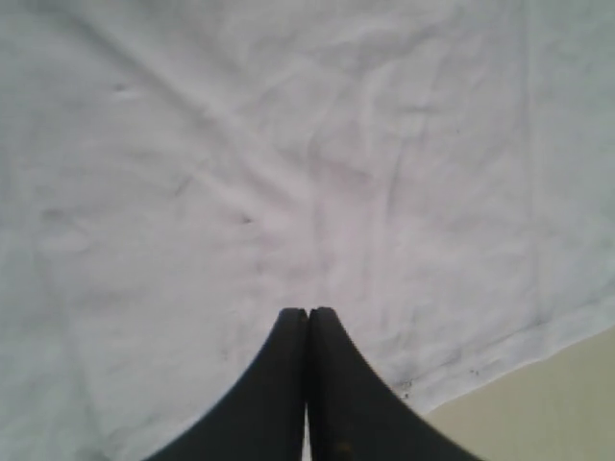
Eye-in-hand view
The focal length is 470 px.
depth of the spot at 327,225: 21.9 cm
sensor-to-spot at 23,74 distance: 17.6 cm
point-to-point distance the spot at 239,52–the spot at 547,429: 26.6 cm
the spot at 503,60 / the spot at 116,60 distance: 18.0 cm
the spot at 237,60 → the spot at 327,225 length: 8.2 cm
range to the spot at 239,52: 19.8 cm
